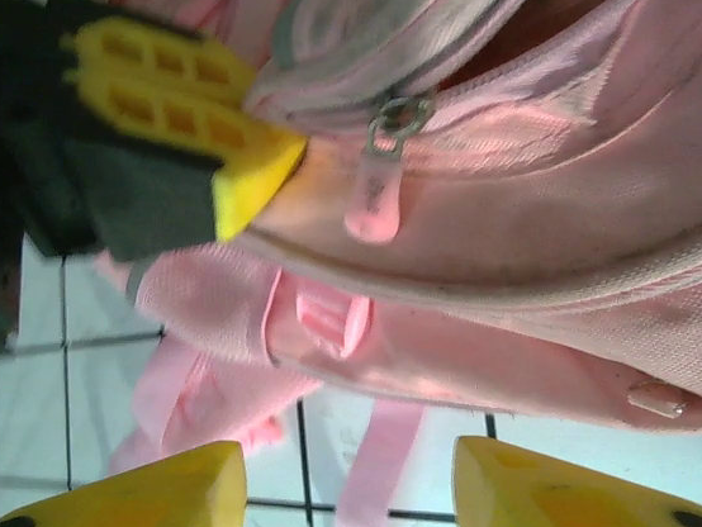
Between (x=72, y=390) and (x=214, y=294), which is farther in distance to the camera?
(x=72, y=390)

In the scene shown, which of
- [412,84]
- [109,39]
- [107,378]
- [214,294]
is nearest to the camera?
[412,84]

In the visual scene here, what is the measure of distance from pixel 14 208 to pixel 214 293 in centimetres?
11.7

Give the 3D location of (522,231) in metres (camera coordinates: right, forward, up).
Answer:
(0.038, 0.112, 0.007)

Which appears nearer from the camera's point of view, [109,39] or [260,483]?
[109,39]

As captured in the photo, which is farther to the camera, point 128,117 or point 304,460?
point 304,460

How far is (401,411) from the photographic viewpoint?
0.238m

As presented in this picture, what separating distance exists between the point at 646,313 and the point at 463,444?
0.052 m

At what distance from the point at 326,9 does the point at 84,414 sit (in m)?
0.337

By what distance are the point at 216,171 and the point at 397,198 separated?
0.151ft

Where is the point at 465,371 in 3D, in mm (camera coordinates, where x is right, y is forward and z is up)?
(37, 163, -35)

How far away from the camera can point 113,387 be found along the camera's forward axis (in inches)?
13.03

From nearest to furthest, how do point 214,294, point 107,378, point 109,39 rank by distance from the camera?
1. point 109,39
2. point 214,294
3. point 107,378

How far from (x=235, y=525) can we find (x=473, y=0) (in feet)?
0.344

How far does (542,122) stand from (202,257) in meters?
0.175

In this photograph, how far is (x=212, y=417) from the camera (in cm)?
26.5

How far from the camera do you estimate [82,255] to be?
0.154 metres

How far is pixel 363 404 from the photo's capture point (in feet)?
0.819

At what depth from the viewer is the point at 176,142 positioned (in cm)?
12.4

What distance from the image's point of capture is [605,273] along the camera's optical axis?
0.101m

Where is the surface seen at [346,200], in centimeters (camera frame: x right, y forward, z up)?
(-0.1, 13.4, 1.7)

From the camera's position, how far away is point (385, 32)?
9.8cm

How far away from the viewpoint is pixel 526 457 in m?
0.079
